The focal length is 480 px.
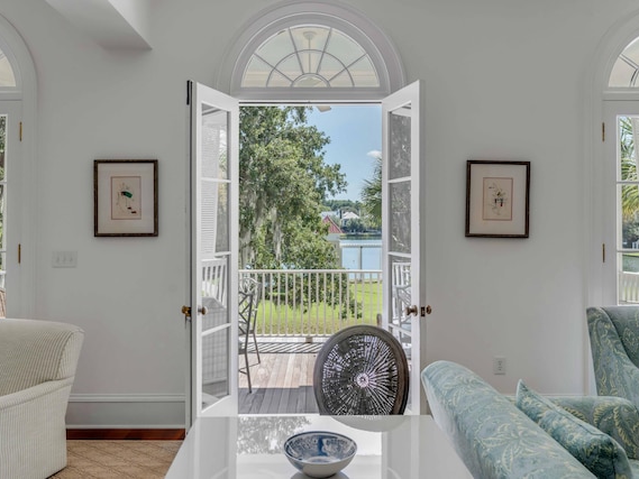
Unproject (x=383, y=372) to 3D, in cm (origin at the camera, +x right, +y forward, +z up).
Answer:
(28, 207, -58)

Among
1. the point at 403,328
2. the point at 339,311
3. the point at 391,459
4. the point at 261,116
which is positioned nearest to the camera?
the point at 391,459

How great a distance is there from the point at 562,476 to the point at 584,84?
3.08 m

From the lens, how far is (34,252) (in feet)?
10.4

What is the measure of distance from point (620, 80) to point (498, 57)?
0.87 m

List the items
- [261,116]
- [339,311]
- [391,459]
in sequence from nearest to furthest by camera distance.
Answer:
[391,459], [339,311], [261,116]

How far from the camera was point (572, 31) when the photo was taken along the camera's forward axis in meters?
3.28

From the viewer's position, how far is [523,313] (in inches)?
129

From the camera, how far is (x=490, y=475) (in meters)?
1.10

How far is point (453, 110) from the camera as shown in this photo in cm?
326

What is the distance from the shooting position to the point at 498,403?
4.33ft

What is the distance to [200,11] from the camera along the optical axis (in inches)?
127

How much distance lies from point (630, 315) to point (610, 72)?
185 cm

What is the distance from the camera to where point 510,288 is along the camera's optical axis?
3282mm

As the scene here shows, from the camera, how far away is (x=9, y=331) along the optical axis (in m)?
2.68

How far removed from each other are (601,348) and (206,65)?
286 centimetres

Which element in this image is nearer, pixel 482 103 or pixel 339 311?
pixel 482 103

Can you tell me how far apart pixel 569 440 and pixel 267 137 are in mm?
6486

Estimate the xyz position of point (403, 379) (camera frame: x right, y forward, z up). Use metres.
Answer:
(0.36, 2.05, -0.60)

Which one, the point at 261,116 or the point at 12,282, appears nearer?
the point at 12,282

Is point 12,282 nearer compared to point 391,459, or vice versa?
point 391,459

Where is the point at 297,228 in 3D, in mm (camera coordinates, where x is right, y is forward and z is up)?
(-343, 7249, 171)

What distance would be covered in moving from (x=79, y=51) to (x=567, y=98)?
10.9ft
